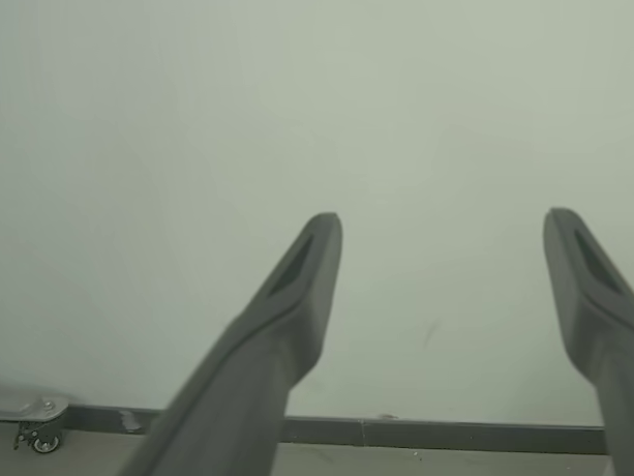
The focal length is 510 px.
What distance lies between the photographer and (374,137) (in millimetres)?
577

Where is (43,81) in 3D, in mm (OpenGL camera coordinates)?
(-316, 184, -678)

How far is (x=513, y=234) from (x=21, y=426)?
0.780m

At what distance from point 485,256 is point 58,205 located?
55.4 centimetres

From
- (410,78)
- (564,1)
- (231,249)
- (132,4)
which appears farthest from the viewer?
(231,249)

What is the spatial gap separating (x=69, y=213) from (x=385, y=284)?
423 mm

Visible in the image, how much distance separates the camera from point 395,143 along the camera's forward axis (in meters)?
0.572

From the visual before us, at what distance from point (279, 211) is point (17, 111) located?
1.131 feet

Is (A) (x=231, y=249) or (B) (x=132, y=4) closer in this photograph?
(B) (x=132, y=4)

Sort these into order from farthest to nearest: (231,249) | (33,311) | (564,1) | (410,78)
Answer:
(33,311) > (231,249) > (410,78) > (564,1)

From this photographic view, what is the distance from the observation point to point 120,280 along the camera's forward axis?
0.762 metres

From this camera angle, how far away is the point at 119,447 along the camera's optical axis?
837 millimetres

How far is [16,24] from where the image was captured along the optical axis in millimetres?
659

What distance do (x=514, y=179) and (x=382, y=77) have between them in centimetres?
18.2

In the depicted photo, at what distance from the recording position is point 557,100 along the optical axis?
19.68 inches

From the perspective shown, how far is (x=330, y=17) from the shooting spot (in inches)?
21.42

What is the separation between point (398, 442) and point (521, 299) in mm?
298

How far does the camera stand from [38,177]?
2.407 ft

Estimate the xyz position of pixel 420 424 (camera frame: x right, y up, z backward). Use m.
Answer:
(0.148, -0.269, -0.721)

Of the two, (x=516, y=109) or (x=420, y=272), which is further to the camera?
(x=420, y=272)

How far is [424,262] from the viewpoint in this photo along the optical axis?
0.617 meters

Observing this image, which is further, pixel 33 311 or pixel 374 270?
pixel 33 311

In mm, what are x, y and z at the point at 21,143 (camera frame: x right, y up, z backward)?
(-363, 118, -721)
